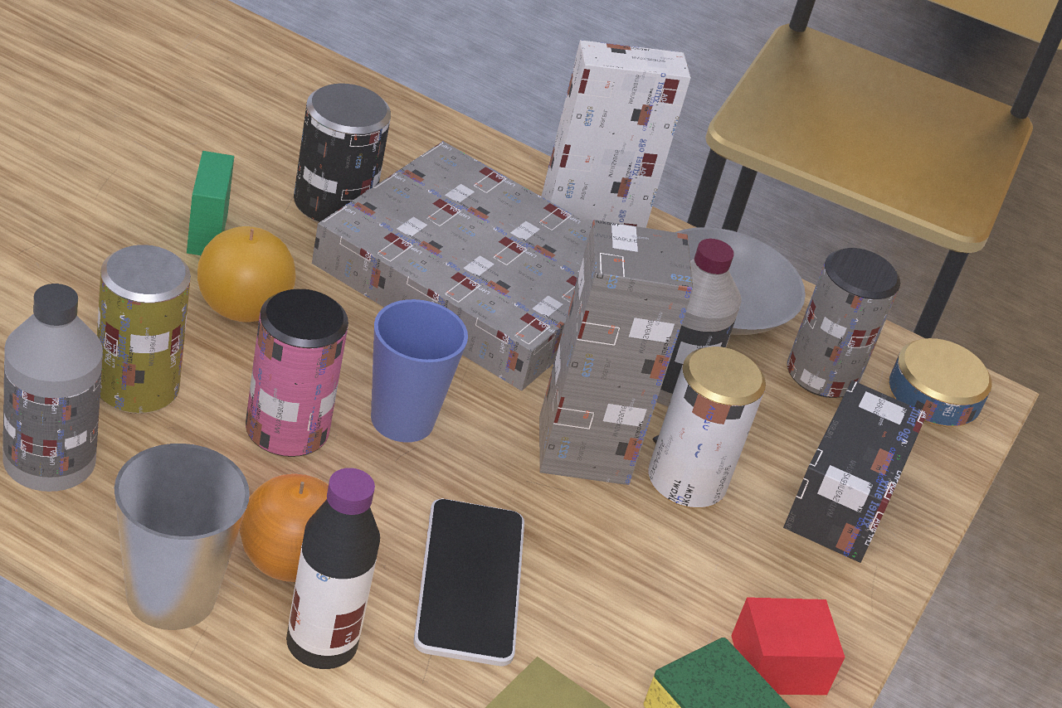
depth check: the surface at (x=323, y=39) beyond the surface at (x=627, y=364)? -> Yes.
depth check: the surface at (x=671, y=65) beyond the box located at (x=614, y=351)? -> Yes.
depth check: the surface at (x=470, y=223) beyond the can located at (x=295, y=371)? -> Yes.
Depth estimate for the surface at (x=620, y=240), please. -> 4.6 ft.
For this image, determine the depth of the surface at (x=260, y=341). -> 4.6 ft.
